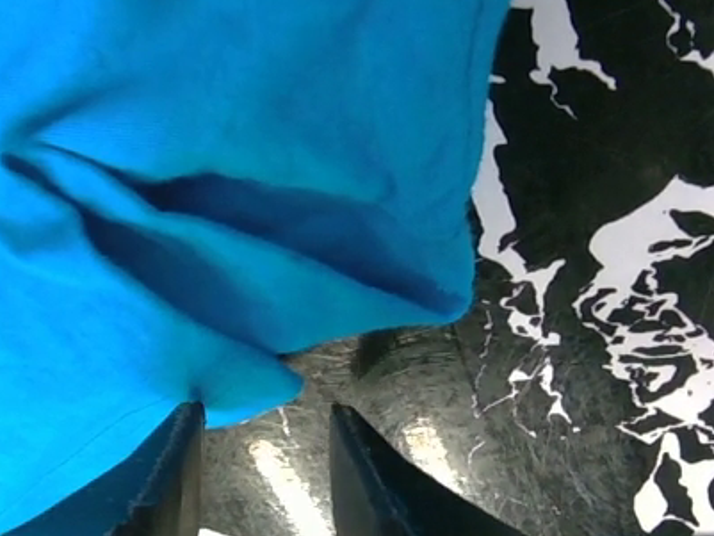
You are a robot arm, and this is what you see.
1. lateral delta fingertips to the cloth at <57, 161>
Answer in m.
left by 0.036
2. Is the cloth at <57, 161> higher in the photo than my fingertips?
yes
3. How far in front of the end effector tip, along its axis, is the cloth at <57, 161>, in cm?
2.2
